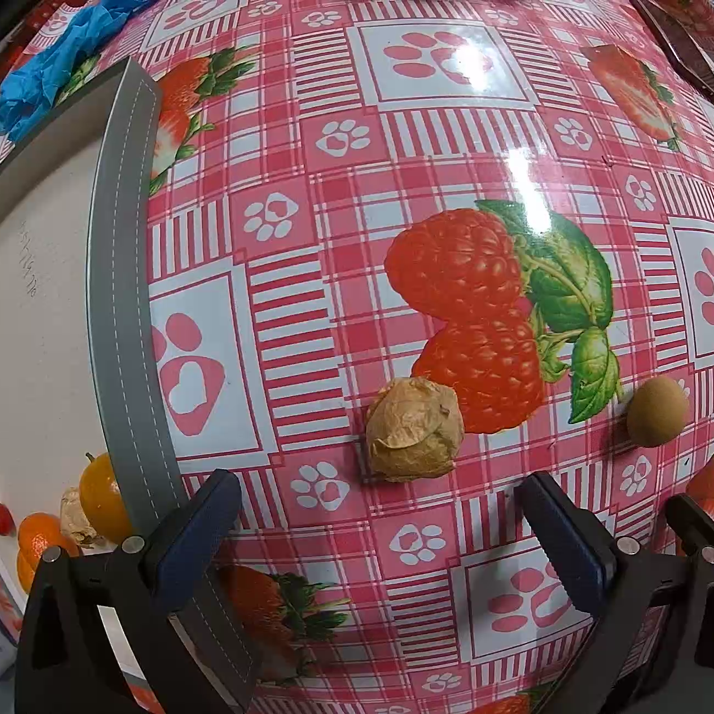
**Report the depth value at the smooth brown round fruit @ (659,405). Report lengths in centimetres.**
About 9.0 cm.

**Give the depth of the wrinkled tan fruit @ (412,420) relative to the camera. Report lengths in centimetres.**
It's about 8.7 cm away.

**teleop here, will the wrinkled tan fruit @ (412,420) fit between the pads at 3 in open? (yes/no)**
Yes.

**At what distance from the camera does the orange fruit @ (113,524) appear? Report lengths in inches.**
3.1 in or so.

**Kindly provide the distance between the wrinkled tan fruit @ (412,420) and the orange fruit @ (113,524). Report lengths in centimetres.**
Looks like 10.5 cm.

